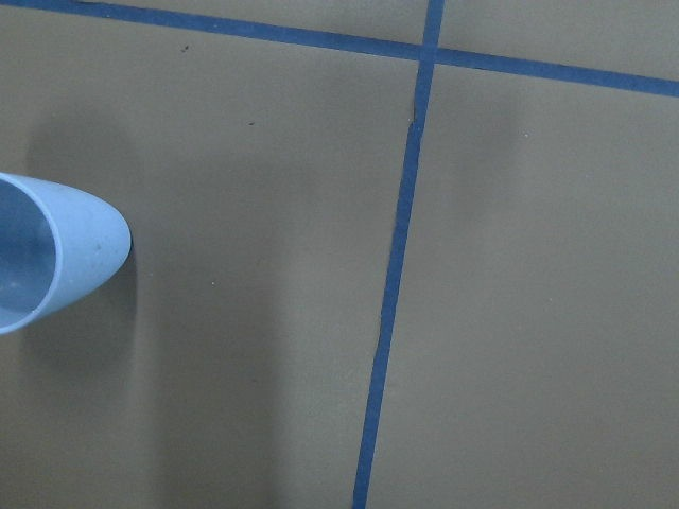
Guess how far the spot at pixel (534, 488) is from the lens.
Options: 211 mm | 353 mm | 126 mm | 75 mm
353 mm

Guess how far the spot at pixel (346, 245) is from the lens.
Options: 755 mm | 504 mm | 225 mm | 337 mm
337 mm

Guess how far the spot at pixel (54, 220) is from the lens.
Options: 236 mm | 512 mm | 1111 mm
236 mm

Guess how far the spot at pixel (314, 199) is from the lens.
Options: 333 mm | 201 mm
333 mm

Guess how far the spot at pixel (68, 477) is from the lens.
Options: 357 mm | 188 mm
357 mm

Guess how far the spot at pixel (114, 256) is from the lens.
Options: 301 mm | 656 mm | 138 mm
301 mm

